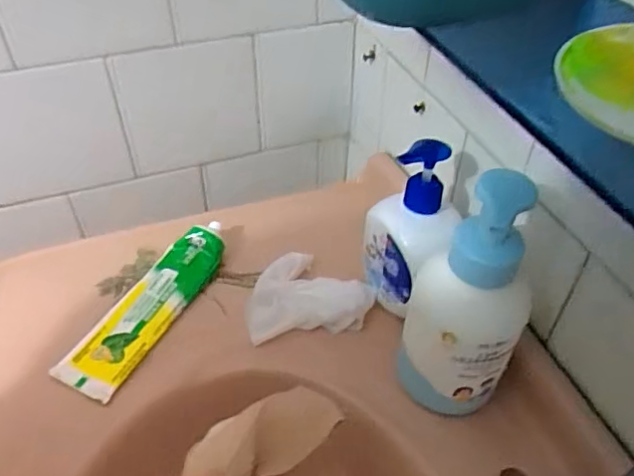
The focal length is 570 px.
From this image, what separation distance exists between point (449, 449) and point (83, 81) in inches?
18.85

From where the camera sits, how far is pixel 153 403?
0.446 meters

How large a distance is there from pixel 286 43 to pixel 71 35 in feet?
0.734

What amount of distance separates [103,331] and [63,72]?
0.259m

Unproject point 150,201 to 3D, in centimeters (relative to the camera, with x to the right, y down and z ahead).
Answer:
(-19.7, -4.3, 67.5)

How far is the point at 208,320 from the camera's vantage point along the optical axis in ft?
1.635

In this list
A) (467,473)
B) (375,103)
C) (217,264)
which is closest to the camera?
(467,473)

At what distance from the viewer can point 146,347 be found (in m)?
0.473

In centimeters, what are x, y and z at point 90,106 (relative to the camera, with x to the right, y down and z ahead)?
(-23.4, -13.6, 58.9)

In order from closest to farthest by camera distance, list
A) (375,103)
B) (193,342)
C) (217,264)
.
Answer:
(193,342) < (217,264) < (375,103)

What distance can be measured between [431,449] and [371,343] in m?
0.104

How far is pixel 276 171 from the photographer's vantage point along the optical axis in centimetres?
72.3

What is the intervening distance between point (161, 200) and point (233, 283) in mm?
195

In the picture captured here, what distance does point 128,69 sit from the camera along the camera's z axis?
1.932 feet

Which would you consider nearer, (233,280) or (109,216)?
(233,280)

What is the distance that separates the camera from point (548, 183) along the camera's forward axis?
0.413 meters

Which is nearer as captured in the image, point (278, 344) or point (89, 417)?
point (89, 417)

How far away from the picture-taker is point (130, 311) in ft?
1.619

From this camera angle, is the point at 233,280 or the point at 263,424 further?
the point at 233,280

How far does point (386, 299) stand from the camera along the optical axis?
0.500 meters

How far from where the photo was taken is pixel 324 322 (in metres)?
0.502

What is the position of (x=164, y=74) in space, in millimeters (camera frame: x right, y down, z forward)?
(-162, -174, 606)

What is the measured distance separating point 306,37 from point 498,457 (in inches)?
17.94
